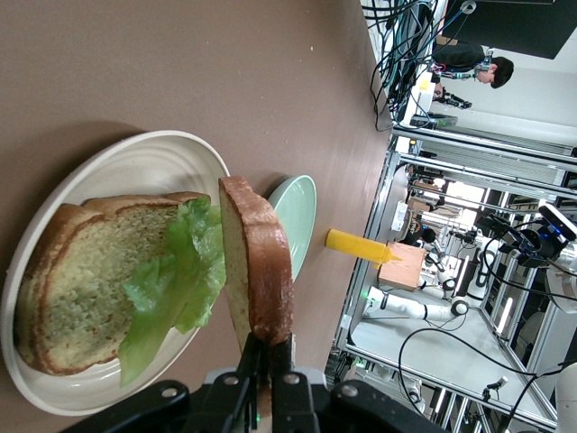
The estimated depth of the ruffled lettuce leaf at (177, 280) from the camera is 9.8 in.
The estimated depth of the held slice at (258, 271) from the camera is 5.8 in.
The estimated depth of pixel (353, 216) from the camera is 44.0 in.
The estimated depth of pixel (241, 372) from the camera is 4.9 in.
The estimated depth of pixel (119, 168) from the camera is 8.7 in.
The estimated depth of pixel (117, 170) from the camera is 8.6 in.
